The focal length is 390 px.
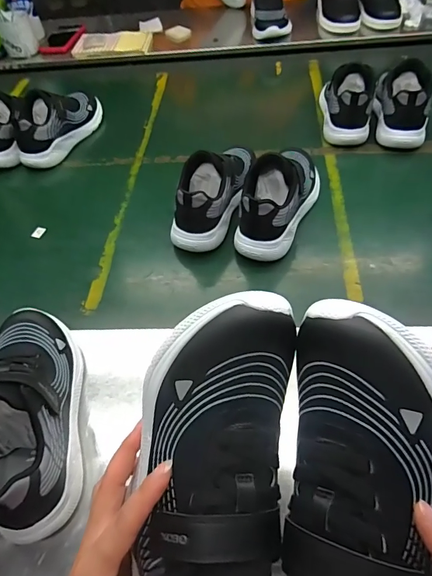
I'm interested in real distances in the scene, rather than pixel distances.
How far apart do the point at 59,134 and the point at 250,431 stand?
67.3 cm

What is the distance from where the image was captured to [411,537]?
0.20 metres

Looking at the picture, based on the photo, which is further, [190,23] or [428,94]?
[190,23]

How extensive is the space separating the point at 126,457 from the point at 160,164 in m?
0.55

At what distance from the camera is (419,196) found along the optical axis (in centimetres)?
60.6

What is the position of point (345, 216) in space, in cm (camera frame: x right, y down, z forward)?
(19.5, -10.8, 58.6)

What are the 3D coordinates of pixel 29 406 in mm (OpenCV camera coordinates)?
(-156, 99, 325)

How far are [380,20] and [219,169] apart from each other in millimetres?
679

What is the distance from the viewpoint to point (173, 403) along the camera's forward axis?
0.777ft

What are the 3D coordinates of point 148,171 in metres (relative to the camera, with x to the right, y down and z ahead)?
(-0.119, -0.206, 0.688)

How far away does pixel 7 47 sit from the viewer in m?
0.94

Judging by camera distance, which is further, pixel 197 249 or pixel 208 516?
pixel 197 249

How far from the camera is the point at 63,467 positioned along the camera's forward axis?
1.102 ft

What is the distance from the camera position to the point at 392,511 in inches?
7.92

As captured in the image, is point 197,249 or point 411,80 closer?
point 197,249

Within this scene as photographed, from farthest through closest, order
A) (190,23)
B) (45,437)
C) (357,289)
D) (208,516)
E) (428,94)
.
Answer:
1. (190,23)
2. (428,94)
3. (357,289)
4. (45,437)
5. (208,516)

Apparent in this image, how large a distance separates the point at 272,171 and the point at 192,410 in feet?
1.29

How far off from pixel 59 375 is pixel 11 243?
30.4cm

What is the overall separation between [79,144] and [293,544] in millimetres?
756

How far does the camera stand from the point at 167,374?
0.24 metres

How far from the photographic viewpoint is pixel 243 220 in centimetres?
50.8

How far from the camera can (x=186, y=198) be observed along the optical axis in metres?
0.51

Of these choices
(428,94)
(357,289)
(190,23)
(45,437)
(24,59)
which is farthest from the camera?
(190,23)
